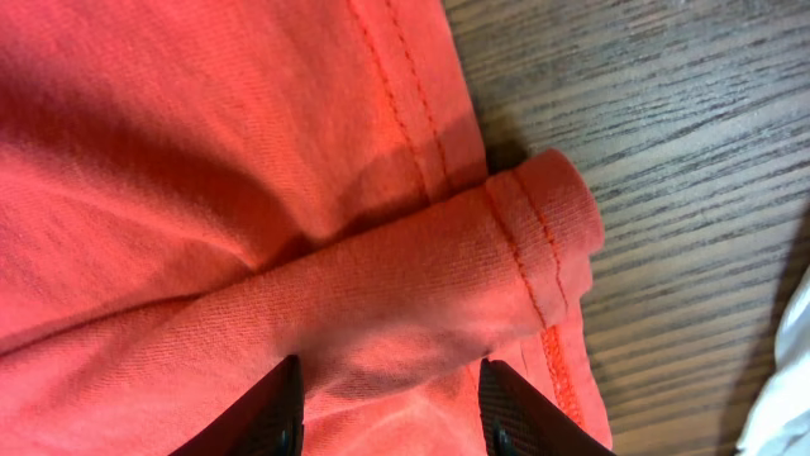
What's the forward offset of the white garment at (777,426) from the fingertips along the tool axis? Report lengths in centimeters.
2.4 cm
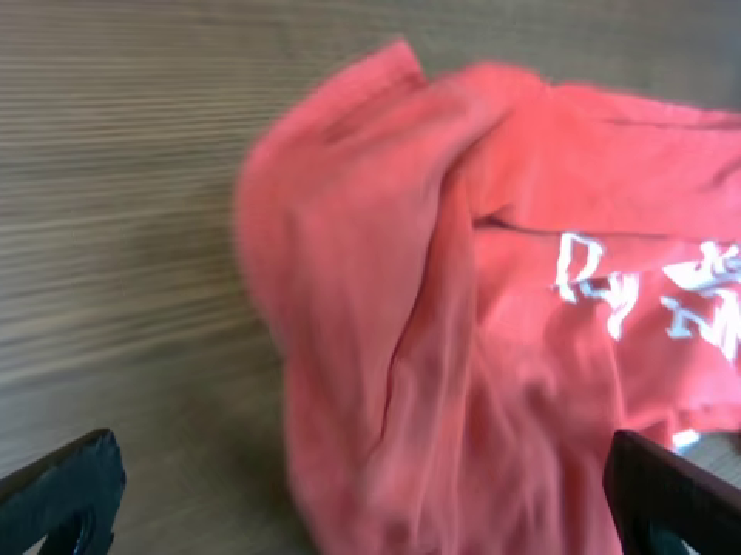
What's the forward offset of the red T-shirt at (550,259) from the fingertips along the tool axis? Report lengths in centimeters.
13.8 cm
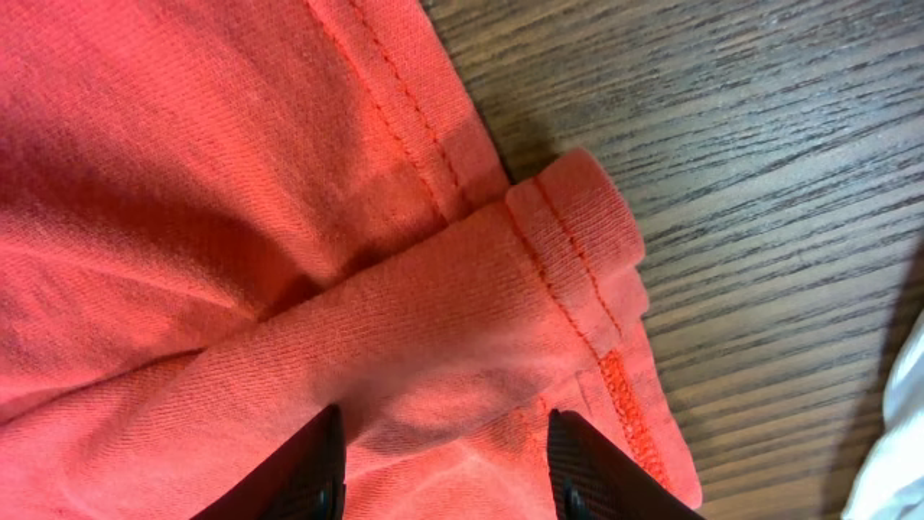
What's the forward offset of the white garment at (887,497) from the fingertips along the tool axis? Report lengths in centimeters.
2.4 cm
